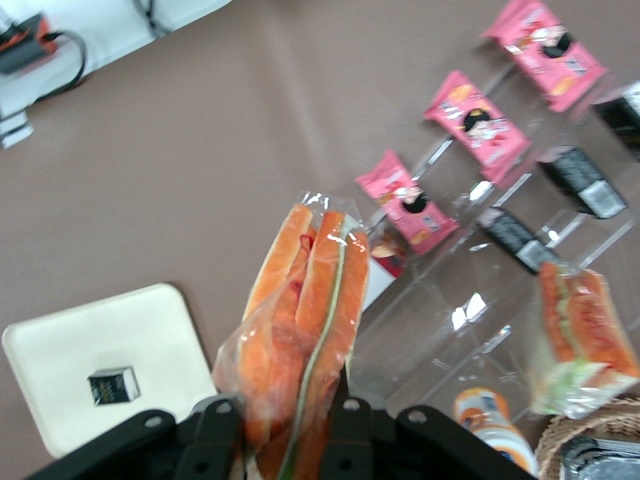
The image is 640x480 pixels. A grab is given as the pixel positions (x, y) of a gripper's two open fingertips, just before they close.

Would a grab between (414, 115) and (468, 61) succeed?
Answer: No

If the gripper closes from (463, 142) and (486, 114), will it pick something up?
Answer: No

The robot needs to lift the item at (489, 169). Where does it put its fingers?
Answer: [[452, 151], [498, 106]]

